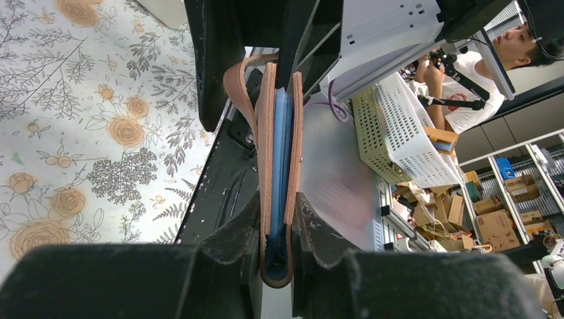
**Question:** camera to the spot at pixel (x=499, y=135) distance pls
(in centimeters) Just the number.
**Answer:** 372

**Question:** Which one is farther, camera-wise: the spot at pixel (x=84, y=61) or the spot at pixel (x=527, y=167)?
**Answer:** spot at pixel (x=527, y=167)

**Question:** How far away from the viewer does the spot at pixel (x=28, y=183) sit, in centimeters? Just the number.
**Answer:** 26

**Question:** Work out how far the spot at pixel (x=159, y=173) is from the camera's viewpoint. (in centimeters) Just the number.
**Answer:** 36

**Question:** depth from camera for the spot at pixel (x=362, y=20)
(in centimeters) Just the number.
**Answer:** 43

